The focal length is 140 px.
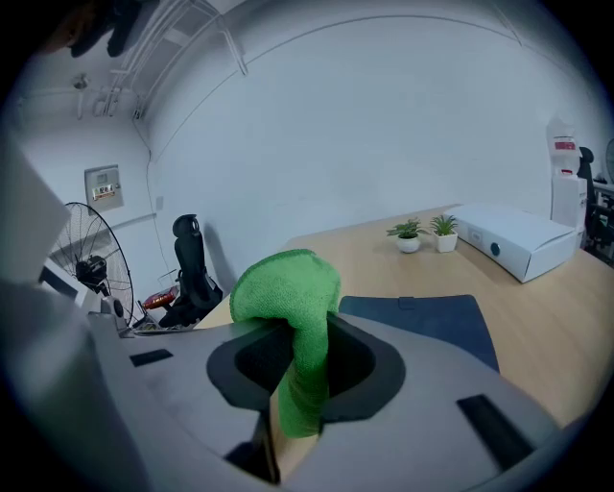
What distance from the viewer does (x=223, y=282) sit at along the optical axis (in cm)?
153.4

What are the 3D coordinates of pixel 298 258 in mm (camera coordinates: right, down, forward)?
(-7, 13, 106)

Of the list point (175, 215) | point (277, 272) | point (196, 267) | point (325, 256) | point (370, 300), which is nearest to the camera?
point (277, 272)

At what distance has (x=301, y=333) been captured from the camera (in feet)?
0.261

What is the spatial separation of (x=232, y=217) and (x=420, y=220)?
1.305m

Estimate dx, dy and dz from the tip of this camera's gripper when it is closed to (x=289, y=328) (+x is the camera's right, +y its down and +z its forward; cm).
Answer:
(-0.5, 0.2, -2.3)

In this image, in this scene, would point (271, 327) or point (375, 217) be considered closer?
point (271, 327)

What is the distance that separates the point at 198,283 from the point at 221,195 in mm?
811

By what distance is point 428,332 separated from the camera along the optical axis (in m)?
0.130

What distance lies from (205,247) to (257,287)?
1755 mm

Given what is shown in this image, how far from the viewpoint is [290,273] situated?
95 mm

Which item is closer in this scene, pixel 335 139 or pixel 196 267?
pixel 335 139

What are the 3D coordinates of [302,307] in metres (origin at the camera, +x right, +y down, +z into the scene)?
(-0.003, 0.038, 0.078)

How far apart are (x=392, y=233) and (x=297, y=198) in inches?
26.49

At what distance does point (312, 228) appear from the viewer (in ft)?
3.068

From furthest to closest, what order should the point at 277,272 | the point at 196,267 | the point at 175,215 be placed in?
the point at 175,215
the point at 196,267
the point at 277,272

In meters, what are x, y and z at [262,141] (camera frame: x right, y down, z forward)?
(-0.314, -0.677, 0.854)

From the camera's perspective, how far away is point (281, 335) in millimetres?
77

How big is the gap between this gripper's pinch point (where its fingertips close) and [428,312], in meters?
0.184

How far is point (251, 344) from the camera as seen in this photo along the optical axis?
56mm

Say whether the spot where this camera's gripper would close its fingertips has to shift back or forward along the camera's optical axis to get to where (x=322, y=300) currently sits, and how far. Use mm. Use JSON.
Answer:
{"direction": "back", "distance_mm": 18}

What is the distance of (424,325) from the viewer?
0.142m

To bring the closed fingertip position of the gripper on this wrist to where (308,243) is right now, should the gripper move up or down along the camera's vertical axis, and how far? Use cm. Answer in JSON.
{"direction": "up", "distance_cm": 4.1}

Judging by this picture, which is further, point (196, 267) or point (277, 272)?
point (196, 267)

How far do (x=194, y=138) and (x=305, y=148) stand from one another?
1.187 metres

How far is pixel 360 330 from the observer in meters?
0.069

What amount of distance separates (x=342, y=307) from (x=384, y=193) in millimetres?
726
